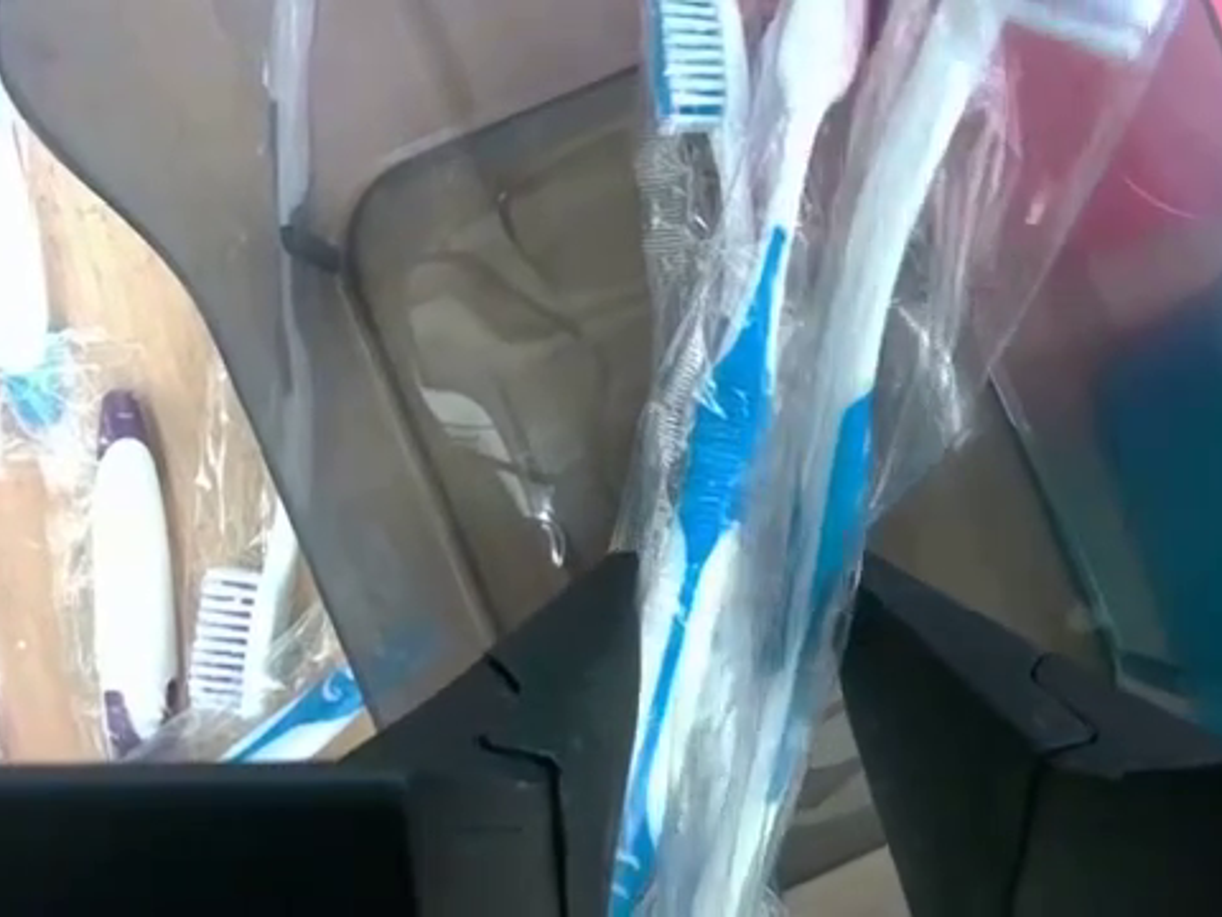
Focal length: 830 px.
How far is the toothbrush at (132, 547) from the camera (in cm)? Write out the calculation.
Real size ≈ 7.1 cm
Opposite edges: (128, 393), (139, 744)
Size in pixels = √((139 - 128)² + (744 - 393)²) = 351 px
Distance from the camera = focal length · real size / size in pixels = 830 · 7.1 / 351 = 16.8 cm
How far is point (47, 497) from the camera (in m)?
0.169
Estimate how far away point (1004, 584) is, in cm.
17.7
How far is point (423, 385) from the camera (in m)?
0.174
